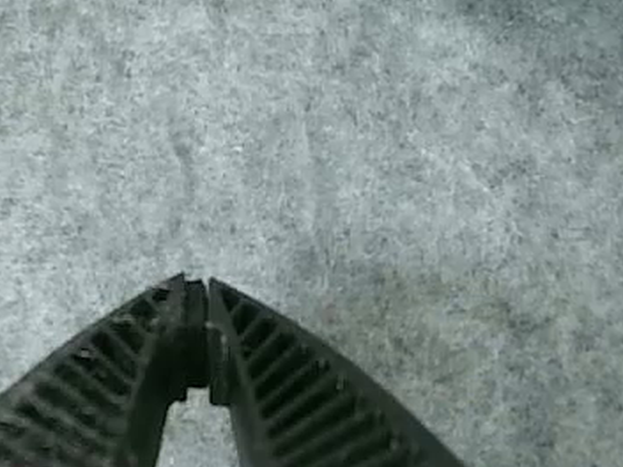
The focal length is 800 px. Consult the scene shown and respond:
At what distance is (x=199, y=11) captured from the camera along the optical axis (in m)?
0.162

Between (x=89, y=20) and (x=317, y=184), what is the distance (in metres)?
0.058

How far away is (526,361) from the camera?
0.151 meters

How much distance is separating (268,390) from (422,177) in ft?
0.214

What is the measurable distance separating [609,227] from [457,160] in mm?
31

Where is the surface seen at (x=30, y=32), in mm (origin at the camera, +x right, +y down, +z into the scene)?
(-58, -41, 160)

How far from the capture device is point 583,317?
0.503 feet

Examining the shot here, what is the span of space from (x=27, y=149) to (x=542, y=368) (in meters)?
0.107

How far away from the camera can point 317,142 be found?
0.518 ft

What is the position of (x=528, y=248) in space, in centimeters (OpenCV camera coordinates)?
(4.1, 0.3, 15.5)

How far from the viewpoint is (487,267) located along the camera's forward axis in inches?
6.08

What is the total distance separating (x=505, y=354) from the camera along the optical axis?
0.152 metres

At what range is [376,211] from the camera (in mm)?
156

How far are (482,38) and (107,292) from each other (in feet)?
0.293

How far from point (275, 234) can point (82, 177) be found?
4.0 cm

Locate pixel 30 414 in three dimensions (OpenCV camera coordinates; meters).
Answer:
(-0.034, 0.022, 0.097)

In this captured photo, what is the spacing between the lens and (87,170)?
0.512ft

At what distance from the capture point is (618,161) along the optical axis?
0.521 ft
